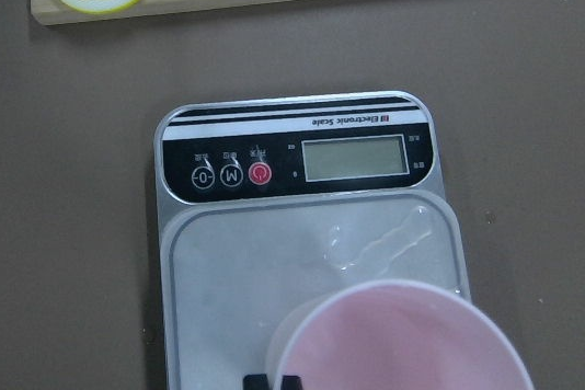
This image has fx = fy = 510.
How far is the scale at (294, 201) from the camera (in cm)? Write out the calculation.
Actual size ≈ 14.2 cm
Opposite edges: (160, 251), (458, 230)
Size in pixels = √((458 - 160)² + (251 - 230)²) = 299 px
Distance = focal length · actual size / size in pixels = 510 · 14.2 / 299 = 24.2 cm
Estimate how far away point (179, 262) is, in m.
0.23
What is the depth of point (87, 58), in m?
0.29
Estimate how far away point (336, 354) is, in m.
0.22
